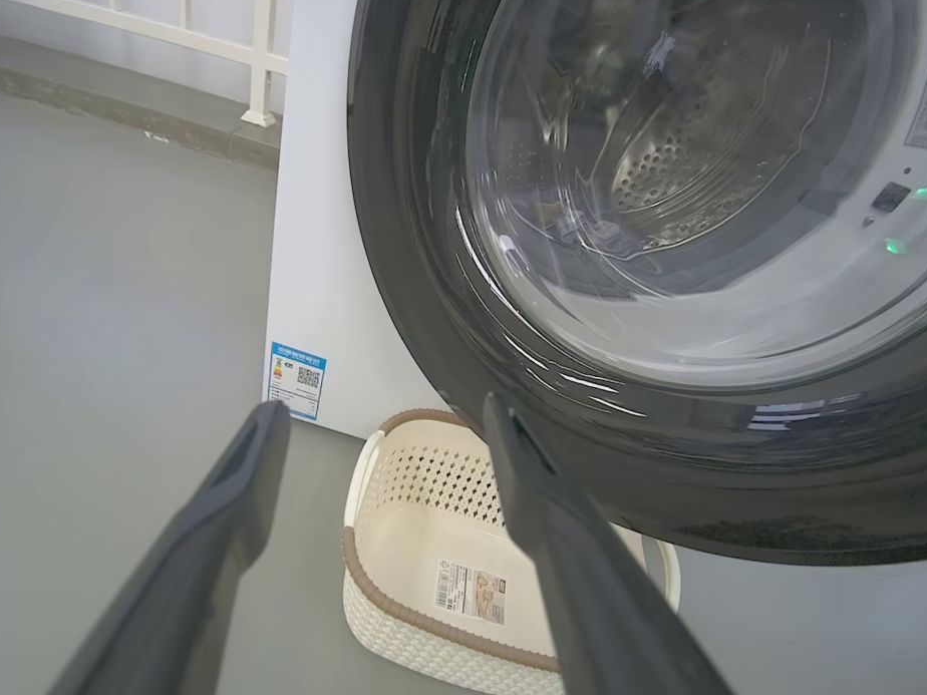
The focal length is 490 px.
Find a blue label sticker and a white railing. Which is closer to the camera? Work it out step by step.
Blue label sticker: pixel (297, 370), depth: about 55.9 cm
White railing: pixel (253, 54), depth: about 100.5 cm
Compare the depths: 55.9 < 100.5
Closer: blue label sticker
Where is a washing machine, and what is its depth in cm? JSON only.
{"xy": [658, 187], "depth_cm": 40.4}
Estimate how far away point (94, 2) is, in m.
1.040
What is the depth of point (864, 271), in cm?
38.2
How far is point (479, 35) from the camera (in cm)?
34.1
